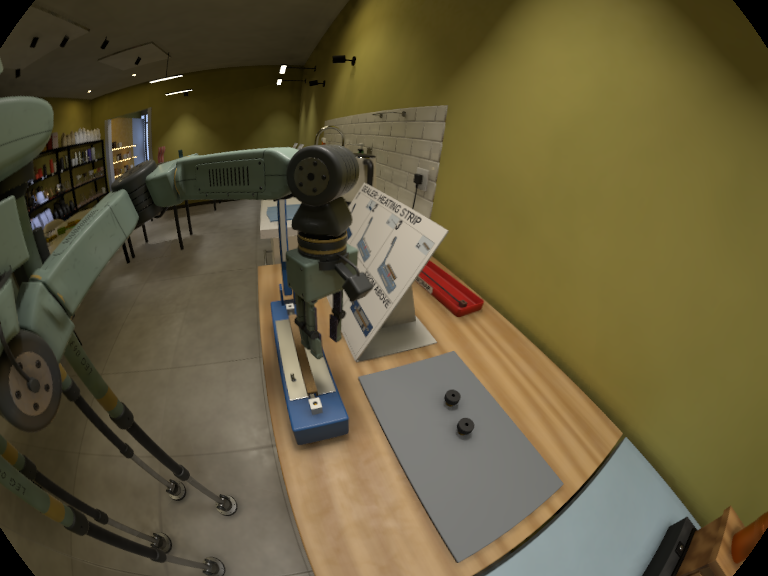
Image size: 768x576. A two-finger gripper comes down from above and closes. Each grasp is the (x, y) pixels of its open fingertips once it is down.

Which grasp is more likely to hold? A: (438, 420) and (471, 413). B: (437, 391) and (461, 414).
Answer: B

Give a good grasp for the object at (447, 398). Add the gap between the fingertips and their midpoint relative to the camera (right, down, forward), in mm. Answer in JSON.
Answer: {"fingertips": [[438, 396], [462, 407]], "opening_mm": 47, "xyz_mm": [116, 200, 442]}

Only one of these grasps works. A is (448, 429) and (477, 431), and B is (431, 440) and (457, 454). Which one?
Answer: A

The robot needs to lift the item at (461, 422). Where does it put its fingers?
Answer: [[450, 423], [474, 437]]

